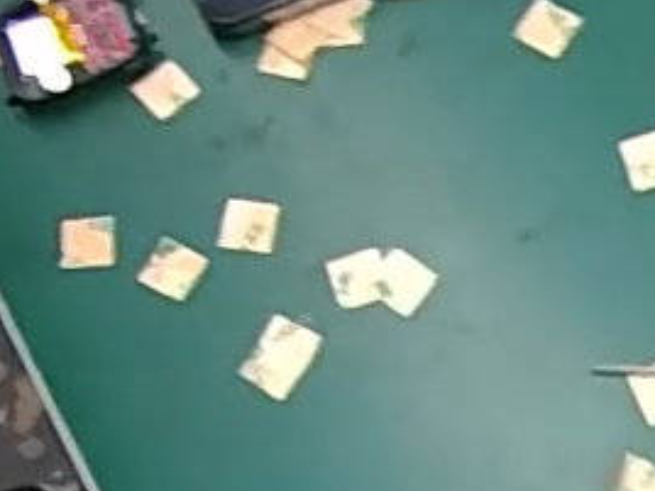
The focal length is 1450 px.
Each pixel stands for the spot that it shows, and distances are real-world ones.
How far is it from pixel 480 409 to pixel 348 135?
0.095m

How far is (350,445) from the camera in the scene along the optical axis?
1.319 ft

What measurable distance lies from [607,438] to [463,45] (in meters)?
0.129

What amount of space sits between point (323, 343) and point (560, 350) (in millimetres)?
68

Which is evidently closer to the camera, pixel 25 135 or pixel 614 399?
pixel 614 399

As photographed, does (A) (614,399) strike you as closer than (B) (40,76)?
Yes

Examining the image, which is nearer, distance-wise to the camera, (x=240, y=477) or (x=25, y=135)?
(x=240, y=477)

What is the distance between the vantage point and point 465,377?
1.322ft

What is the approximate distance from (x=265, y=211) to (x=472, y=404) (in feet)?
0.281

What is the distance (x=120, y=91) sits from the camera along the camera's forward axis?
449mm

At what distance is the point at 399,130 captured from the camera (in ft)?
1.427

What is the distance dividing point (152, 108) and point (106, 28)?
1.17 inches

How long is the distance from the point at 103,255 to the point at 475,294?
0.111 meters

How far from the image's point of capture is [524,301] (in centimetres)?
40.9

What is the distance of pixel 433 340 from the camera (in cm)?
40.9

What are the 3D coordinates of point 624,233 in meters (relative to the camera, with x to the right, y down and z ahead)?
(0.085, -0.003, 0.409)

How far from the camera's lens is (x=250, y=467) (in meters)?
0.406

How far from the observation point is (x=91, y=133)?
447 mm

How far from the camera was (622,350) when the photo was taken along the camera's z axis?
39.6cm

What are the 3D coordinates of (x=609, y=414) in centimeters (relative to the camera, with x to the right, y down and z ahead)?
(7.7, 4.6, 39.3)

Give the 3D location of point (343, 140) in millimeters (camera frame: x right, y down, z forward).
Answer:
(5, -32, 437)
